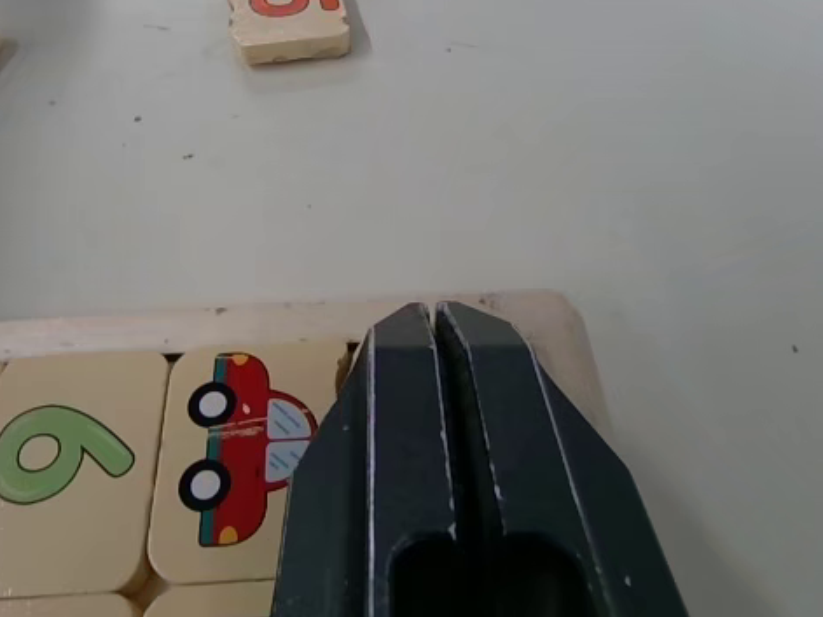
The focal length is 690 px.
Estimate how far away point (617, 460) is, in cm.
6.8
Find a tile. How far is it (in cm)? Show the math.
Position in the image: (49, 519)
Edge pixels: (39, 595), (65, 355)
Size in pixels = √((65 − 39)² + (595 − 355)²) = 241 px
Actual size ≈ 3.6 cm
Depth = focal length × actual size / size in pixels = 690 × 3.6 / 241 = 10.3 cm
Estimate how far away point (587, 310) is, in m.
0.114
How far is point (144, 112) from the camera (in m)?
0.148
